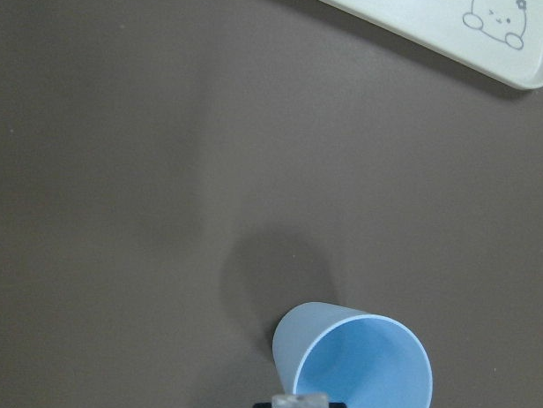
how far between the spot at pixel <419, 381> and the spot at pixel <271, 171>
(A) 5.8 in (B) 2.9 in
A
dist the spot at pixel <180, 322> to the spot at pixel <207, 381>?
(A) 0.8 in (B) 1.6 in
B
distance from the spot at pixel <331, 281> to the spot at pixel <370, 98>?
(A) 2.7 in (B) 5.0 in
B
